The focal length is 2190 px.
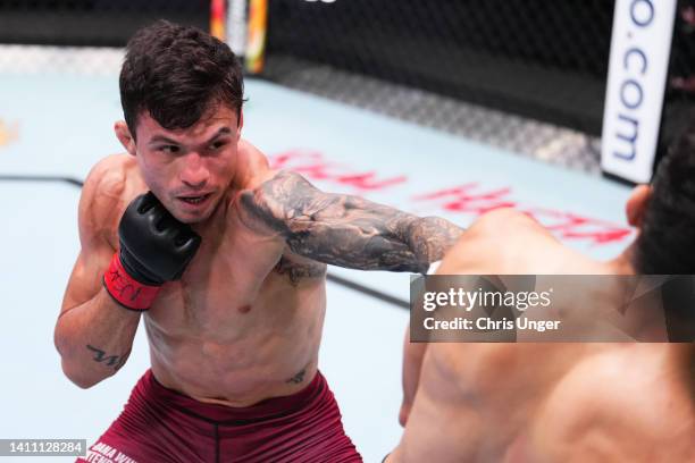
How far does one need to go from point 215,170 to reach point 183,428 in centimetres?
79

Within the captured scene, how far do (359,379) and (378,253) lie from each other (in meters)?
2.54

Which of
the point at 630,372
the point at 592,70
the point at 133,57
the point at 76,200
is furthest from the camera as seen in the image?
the point at 592,70

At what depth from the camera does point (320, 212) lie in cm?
408

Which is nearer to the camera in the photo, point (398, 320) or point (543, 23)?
point (398, 320)

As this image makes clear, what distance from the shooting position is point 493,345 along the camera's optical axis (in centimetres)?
239

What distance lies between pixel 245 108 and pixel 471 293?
958 cm

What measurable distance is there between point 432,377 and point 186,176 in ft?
5.07

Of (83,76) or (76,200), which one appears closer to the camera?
(76,200)

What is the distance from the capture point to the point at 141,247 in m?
4.01

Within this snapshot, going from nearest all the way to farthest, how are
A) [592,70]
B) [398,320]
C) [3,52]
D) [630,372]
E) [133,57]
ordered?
[630,372], [133,57], [398,320], [592,70], [3,52]

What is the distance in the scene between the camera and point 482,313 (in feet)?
8.26

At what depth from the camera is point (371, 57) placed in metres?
12.9

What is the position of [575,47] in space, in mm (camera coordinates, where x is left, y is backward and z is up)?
(-1201, -11530, 973)

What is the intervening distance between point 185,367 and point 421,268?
42.1 inches

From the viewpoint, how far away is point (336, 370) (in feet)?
21.6

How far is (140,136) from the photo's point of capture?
4.05 meters

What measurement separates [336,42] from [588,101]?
8.91 feet

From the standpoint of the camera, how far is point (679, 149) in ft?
7.03

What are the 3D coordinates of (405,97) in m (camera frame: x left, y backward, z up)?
(-0.34, -12.67, 0.78)

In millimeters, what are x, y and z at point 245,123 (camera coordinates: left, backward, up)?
(534, -11492, 570)

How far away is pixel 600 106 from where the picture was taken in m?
10.8

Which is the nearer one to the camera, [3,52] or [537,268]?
[537,268]
